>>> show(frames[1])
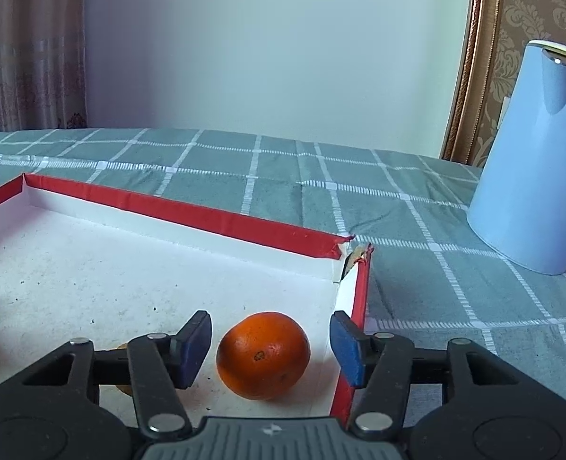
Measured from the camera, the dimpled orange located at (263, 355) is 0.146 meters away.
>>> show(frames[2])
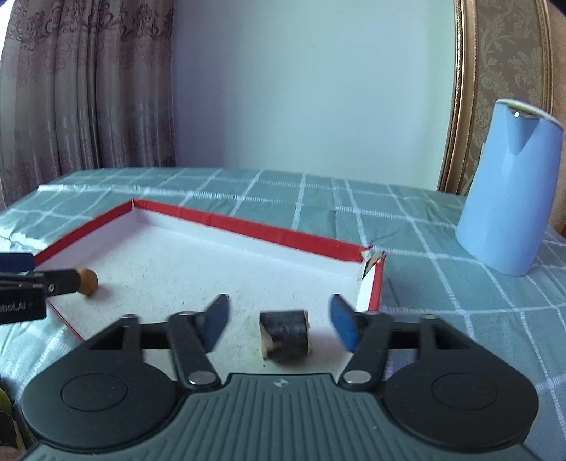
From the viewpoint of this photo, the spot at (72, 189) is 0.450 meters away.
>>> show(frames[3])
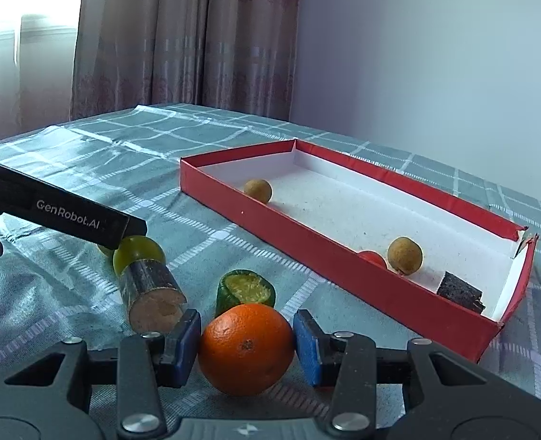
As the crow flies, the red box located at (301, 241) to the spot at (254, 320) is 0.136 meters.
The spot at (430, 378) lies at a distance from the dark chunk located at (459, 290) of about 0.156 meters.
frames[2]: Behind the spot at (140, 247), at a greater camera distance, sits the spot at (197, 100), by 0.804 meters.
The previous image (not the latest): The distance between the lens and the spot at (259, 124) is 1.045 meters.
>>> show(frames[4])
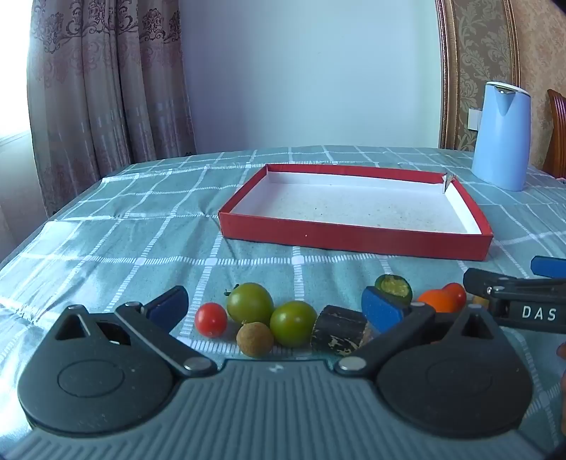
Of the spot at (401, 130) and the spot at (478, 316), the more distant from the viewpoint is the spot at (401, 130).
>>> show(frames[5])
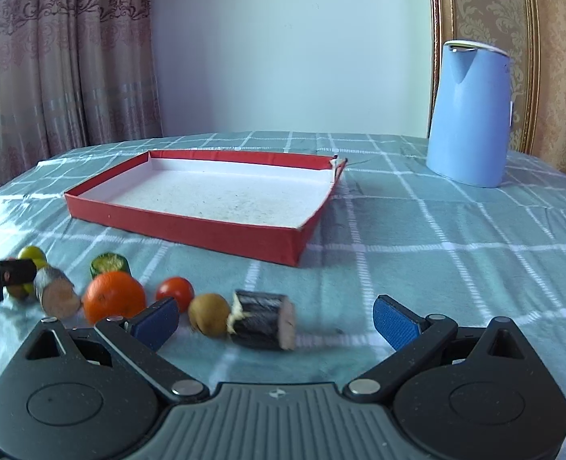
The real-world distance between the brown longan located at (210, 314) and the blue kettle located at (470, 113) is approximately 0.450 meters.
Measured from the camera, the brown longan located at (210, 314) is 0.172 meters away.
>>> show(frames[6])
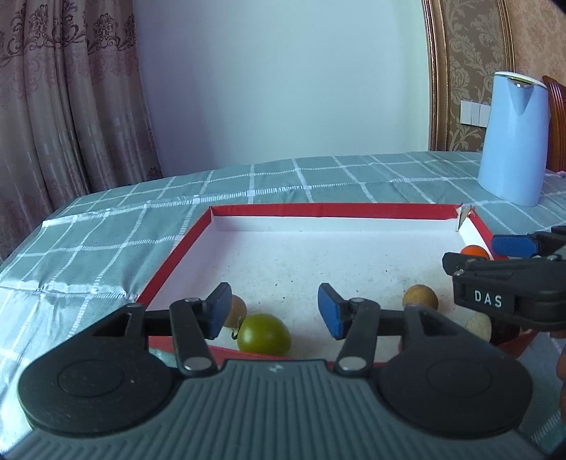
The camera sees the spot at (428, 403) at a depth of 0.041 meters.
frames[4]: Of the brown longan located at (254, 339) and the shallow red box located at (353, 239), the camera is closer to the brown longan.
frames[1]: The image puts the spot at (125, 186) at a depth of 0.343 meters.
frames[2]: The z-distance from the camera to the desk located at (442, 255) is 0.302 meters.
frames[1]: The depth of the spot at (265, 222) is 0.247 meters.
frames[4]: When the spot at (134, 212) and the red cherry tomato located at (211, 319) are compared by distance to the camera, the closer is the red cherry tomato located at (211, 319).
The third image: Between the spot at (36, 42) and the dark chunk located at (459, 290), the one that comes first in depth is the dark chunk located at (459, 290).
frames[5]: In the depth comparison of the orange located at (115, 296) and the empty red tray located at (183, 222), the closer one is the orange.
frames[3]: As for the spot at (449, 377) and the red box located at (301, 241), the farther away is the red box located at (301, 241).
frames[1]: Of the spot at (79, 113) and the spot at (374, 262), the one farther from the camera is the spot at (79, 113).
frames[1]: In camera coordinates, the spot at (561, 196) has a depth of 0.269 meters.
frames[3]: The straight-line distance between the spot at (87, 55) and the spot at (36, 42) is 0.192 meters.
